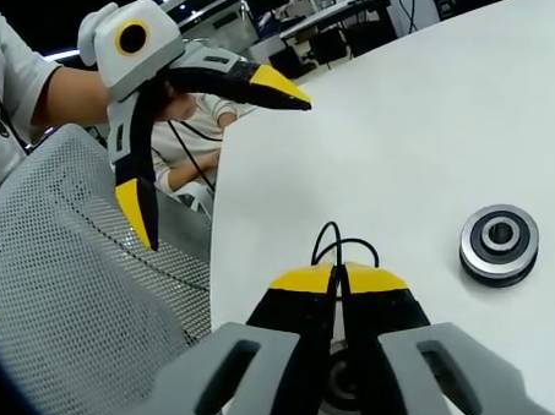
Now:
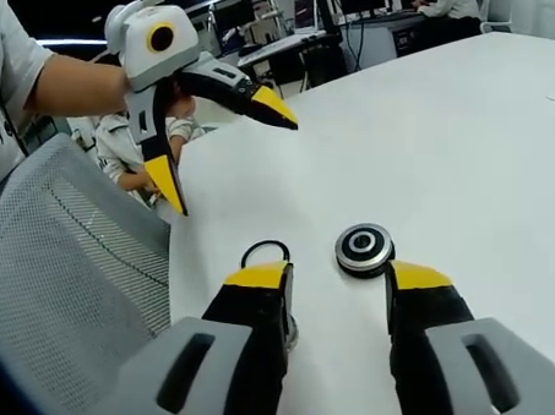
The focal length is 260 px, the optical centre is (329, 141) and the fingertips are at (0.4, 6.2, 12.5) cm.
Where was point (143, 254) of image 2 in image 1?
[179, 257]
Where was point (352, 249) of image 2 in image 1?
[486, 244]
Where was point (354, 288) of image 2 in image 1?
[485, 299]
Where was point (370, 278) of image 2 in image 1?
[504, 287]
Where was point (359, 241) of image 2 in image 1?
[495, 233]
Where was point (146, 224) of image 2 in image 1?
[181, 221]
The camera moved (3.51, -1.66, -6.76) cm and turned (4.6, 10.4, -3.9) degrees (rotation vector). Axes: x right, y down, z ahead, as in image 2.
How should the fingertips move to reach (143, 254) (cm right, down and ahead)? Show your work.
Match in image 1: (179, 257)
Lens distortion: too large to triangulate
Depth by eye: about 21.4 cm
Right of the camera: about -20.7 cm
Down from the camera: about 12.5 cm
From the fingertips = (right, down, depth) - fingertips = (-20.7, 12.5, 21.4) - (0.4, 6.2, 12.5) = (-21.1, 6.3, 8.9) cm
Would closing now pinch that exact spot? no
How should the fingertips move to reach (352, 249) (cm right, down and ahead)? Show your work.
Match in image 1: (486, 244)
Lens distortion: too large to triangulate
Depth by eye: about 17.3 cm
Right of the camera: about 1.6 cm
Down from the camera: about 7.6 cm
From the fingertips = (right, down, depth) - fingertips = (1.6, 7.6, 17.3) - (0.4, 6.2, 12.5) = (1.2, 1.4, 4.8) cm
Would closing now pinch that exact spot? no
